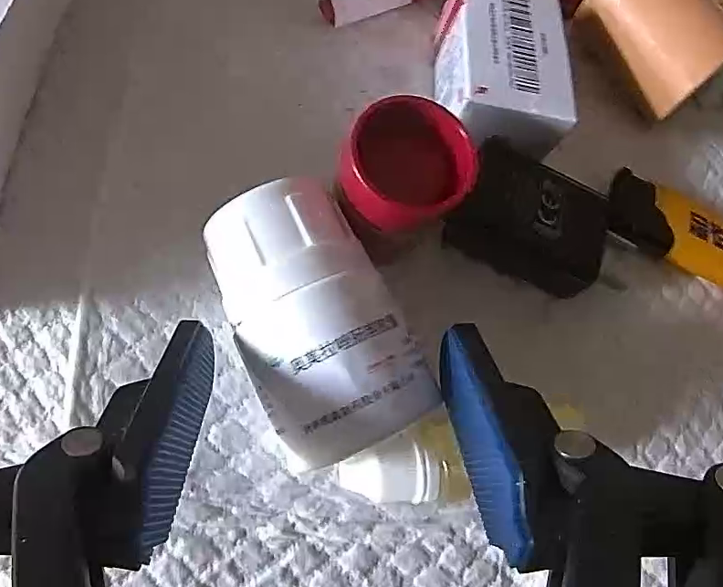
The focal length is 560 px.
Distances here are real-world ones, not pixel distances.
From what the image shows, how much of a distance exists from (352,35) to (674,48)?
0.106 metres

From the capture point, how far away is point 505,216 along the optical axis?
13.9cm

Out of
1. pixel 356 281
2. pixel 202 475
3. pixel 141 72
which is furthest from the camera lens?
pixel 141 72

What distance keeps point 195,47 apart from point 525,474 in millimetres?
147

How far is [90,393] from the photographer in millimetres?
127

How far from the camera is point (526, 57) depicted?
13.9cm

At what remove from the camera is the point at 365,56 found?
166 millimetres

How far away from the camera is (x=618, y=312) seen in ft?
0.528

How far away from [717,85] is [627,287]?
0.318 ft

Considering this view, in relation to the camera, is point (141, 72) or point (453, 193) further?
point (141, 72)

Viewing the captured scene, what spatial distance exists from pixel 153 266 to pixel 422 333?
72mm

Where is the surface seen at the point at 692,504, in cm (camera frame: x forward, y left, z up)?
(7.1, -5.0, -3.4)

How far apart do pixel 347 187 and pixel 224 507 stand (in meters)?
0.082

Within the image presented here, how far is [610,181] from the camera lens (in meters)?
0.172

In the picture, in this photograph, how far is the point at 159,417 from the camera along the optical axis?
0.088 m

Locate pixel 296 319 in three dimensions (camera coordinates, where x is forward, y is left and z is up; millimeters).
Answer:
(102, 12, -5)

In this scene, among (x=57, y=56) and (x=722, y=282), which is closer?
(x=57, y=56)

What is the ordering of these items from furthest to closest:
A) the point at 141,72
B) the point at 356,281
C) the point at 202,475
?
the point at 141,72 → the point at 202,475 → the point at 356,281

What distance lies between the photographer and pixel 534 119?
137 mm

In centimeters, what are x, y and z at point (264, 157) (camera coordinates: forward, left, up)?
(15.1, 2.7, 3.7)

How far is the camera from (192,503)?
4.97 inches

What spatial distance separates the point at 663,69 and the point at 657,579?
0.161m

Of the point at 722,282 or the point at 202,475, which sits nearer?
the point at 202,475
